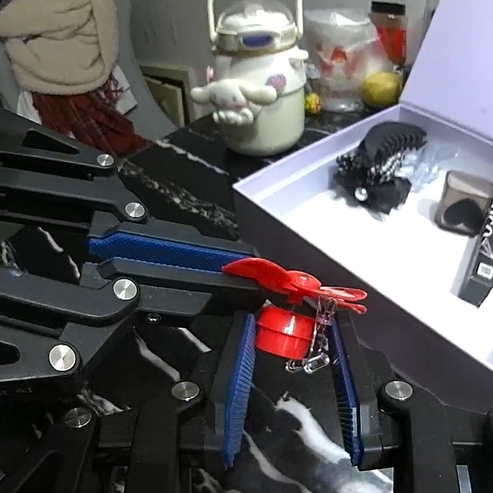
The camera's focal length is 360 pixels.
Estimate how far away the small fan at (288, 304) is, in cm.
12.0
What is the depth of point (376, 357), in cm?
9.6
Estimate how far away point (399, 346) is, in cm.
19.2
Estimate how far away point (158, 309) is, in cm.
9.8
